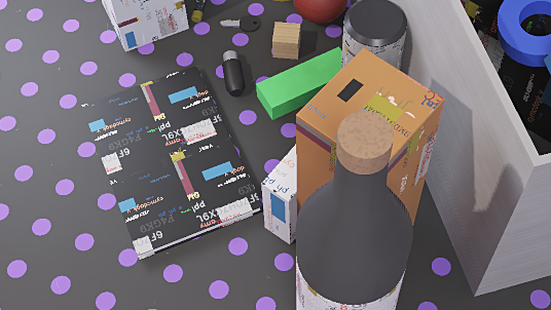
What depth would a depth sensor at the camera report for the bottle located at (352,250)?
0.515 m
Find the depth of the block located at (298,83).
0.814 m
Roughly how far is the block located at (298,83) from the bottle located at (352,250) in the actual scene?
0.326 m
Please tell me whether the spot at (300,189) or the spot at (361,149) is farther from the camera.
the spot at (300,189)
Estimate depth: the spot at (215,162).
0.782 m
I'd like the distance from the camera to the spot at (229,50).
0.841 m
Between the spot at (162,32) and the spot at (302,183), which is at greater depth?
the spot at (162,32)
